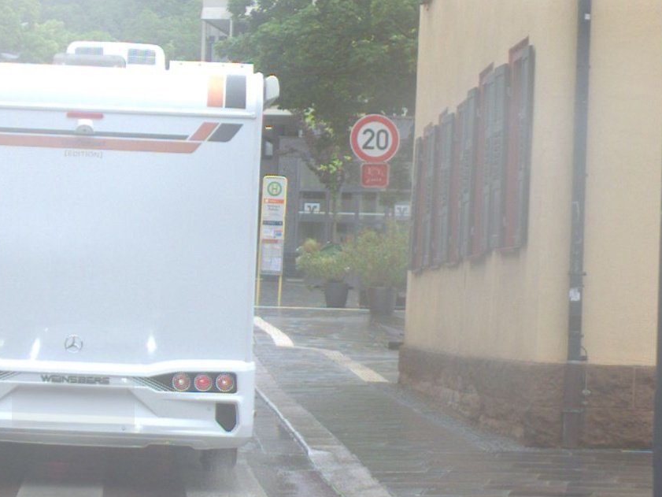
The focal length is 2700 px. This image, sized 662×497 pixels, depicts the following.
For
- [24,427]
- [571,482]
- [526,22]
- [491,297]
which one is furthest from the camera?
[491,297]

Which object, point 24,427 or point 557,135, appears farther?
point 557,135

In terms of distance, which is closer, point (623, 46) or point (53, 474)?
point (53, 474)

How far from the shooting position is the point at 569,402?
20357 millimetres

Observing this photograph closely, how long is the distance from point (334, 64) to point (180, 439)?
23.7 metres

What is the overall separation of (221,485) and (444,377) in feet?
40.0

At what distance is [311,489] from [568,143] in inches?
197

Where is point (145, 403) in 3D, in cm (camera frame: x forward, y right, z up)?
(1626, -112, -93)

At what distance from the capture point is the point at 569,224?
2043 cm

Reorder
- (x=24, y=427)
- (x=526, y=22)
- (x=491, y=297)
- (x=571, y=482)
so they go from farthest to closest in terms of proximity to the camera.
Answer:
(x=491, y=297) > (x=526, y=22) > (x=571, y=482) > (x=24, y=427)

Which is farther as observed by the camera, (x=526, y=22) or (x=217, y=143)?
(x=526, y=22)

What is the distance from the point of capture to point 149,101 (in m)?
16.3

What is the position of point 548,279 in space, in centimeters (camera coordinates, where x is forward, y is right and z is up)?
(2144, 171, -24)

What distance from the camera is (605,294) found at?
20.3 metres

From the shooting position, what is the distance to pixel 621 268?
20438 mm

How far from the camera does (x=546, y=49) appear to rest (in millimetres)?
22181

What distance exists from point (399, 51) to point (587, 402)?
1714cm

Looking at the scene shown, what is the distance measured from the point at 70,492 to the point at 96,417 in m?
0.49

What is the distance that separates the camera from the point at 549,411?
20.6m

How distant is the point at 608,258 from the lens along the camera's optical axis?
20427mm

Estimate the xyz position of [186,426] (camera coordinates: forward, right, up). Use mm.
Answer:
(16261, -871, -1065)

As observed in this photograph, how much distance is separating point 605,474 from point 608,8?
347 cm

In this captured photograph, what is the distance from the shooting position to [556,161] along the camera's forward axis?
21.0m
